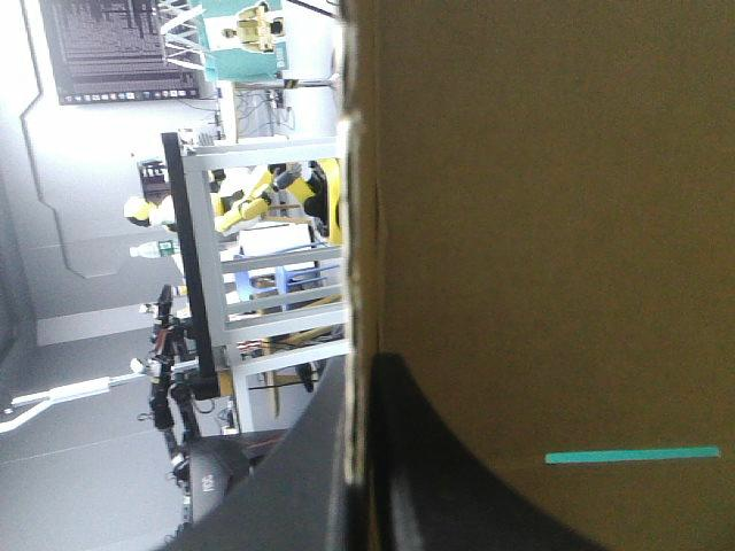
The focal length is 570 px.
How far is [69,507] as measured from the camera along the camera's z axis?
331.0cm

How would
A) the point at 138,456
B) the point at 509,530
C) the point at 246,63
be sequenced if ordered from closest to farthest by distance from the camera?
1. the point at 509,530
2. the point at 246,63
3. the point at 138,456

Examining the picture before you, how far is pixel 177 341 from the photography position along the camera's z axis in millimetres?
2210

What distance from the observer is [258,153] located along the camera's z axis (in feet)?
6.00

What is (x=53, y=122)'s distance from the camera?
15.286ft

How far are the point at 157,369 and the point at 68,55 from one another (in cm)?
353.5

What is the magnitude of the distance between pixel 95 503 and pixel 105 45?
340.7 cm

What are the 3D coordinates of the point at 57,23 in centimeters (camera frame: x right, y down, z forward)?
(-237.0, -174.3, 446.4)

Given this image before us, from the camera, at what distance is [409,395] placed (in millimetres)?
97

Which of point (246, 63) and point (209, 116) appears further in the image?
point (209, 116)

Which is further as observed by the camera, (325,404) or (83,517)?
(83,517)

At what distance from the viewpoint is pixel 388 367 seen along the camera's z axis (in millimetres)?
108

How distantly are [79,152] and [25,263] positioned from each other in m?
1.08

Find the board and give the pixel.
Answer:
[550, 230]

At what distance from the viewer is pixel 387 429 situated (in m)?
0.09

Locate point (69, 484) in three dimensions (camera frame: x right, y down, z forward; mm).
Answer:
(-1777, 1444, 3478)

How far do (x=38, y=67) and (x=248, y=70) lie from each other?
9.192 feet

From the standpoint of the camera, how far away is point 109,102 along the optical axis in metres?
4.74
